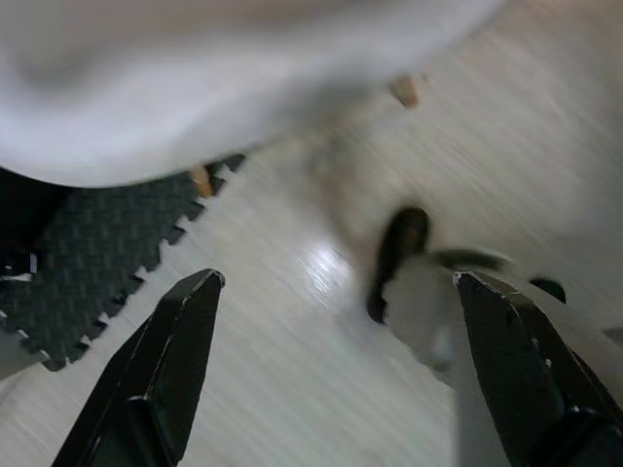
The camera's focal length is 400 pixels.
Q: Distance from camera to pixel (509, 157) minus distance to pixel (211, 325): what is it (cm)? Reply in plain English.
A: The distance from the camera to pixel (509, 157) minus the distance to pixel (211, 325) comes out to 47 centimeters.
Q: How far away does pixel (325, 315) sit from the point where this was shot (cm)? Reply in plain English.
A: Measured from the camera, pixel (325, 315) is 62 centimeters away.
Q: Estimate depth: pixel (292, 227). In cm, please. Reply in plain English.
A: In this image, the depth of pixel (292, 227) is roughly 62 centimeters.
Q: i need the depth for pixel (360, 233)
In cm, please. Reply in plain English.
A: The camera sees pixel (360, 233) at a depth of 61 centimeters.
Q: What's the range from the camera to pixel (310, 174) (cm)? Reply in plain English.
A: Pixel (310, 174) is at a depth of 61 centimeters.
